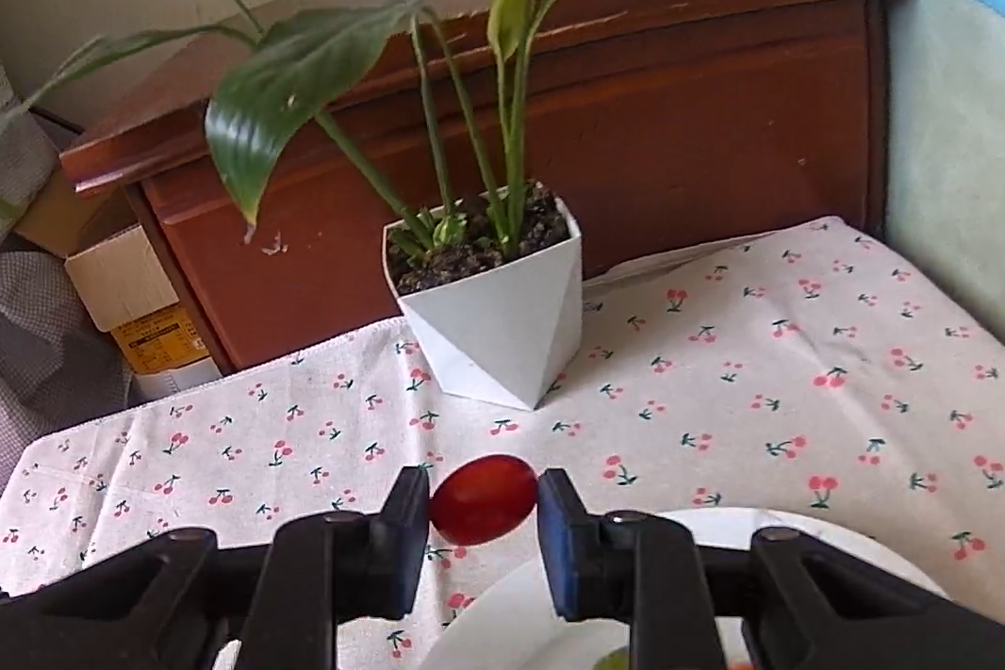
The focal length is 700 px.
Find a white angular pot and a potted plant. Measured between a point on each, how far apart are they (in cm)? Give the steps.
White angular pot: pixel (496, 335), depth ≈ 32.1 cm
Potted plant: pixel (486, 275), depth ≈ 30.3 cm
Offset across the image ≈ 2.6 cm
Depth offset = 32.1 - 30.3 = 1.8 cm
Straight-line distance = √(offset across the image² + depth offset²) = √(2.6² + 1.8²) = 3.2 cm
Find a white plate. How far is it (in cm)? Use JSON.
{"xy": [512, 632], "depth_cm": 23.4}
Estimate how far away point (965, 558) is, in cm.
20.6
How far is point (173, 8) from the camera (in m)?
0.668
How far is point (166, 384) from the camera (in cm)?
58.6
